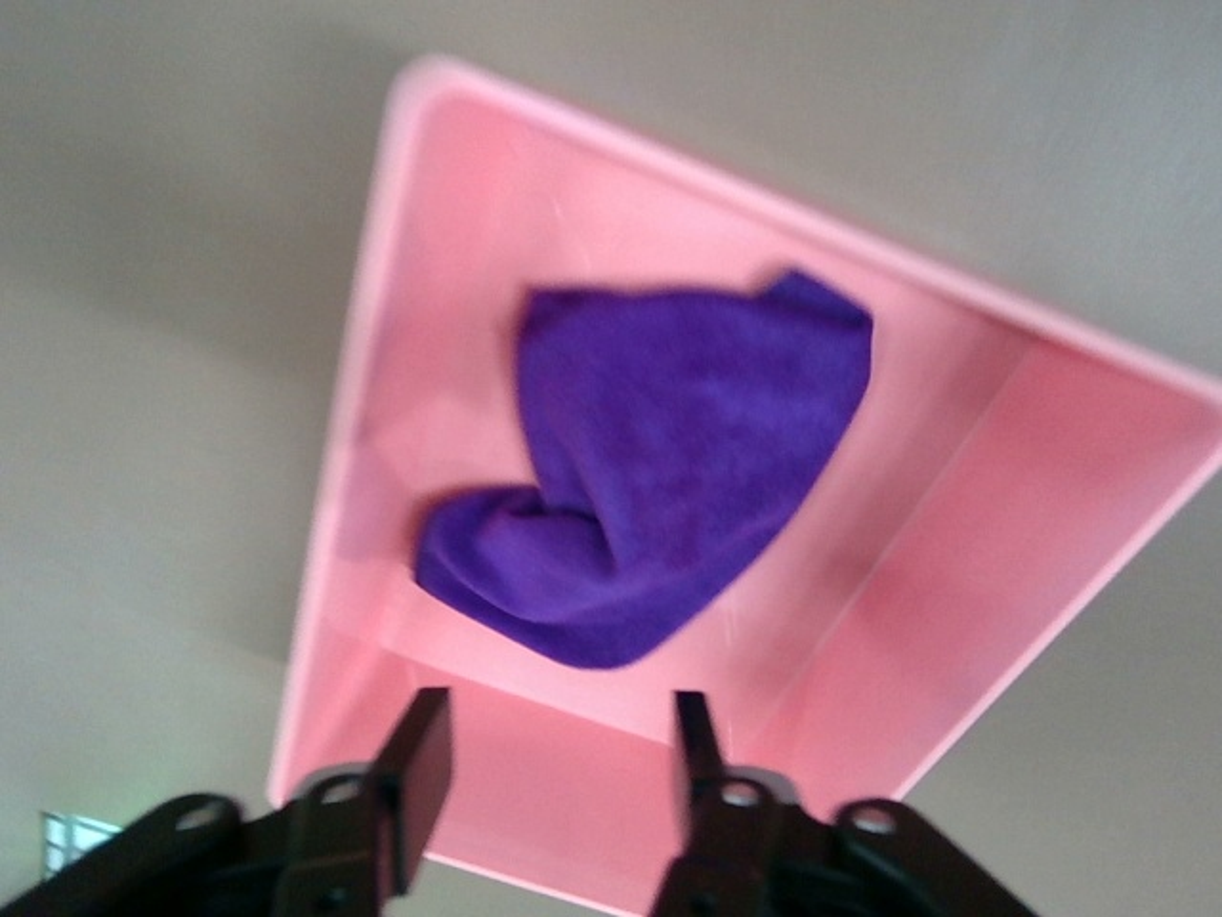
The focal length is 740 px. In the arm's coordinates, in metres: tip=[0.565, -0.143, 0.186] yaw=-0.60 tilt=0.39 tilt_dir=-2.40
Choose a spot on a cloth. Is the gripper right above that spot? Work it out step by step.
Cloth: at (684, 411)
Spot straight below the gripper: (617, 438)
Error right in the picture ≈ 0.025 m
Error up in the picture ≈ 0.008 m
Picture right, in the arm's axes = (cos(yaw), sin(yaw)) = (cos(-0.60), sin(-0.60)) = (0.825, -0.565)
Picture up, in the arm's axes = (-sin(yaw), cos(yaw)) = (0.565, 0.825)
Move = error right * picture right + error up * picture up = 0.025 * (0.825, -0.565) + 0.008 * (0.565, 0.825) = (0.025, -0.008) m
New position = tip + move = (0.565, -0.143) + (0.025, -0.008) = (0.590, -0.151) m
Distance to move = sqrt(0.025^2 + (-0.008)^2) = 0.026 m
Lined up (within 0.02 m)? 0.026 >= 0.02, so no
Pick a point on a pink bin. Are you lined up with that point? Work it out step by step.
Pink bin: at (1020, 447)
Spot straight below the gripper: (617, 438)
Error right in the picture ≈ 0.155 m
Error up in the picture ≈ -0.001 m
Picture right, in the arm's axes = (cos(yaw), sin(yaw)) = (cos(-0.60), sin(-0.60)) = (0.825, -0.565)
Picture up, in the arm's axes = (-sin(yaw), cos(yaw)) = (0.565, 0.825)
Move = error right * picture right + error up * picture up = 0.155 * (0.825, -0.565) + (-0.001) * (0.565, 0.825) = (0.127, -0.088) m
New position = tip + move = (0.565, -0.143) + (0.127, -0.088) = (0.692, -0.231) m
Distance to move = sqrt(0.127^2 + (-0.088)^2) = 0.155 m
Lined up (within 0.02 m)? 0.155 >= 0.02, so no
